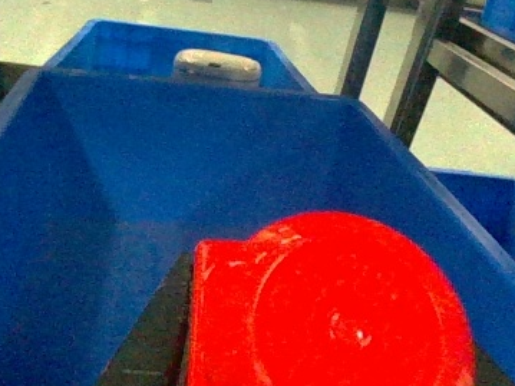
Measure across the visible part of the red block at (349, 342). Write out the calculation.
Physical span ≈ 3.3 cm
Opposite edges: (188, 342), (472, 342)
Span in pixels = 472 - 188 = 284 px
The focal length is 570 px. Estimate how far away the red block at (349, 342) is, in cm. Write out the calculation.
Depth = focal length · physical span / span in pixels = 570 · 3.3 / 284 = 6.6 cm
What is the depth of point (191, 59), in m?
0.870
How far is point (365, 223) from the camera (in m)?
0.074
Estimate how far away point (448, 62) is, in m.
0.923
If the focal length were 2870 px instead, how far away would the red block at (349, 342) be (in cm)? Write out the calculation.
Depth = focal length · physical span / span in pixels = 2870 · 3.3 / 284 = 33.3 cm
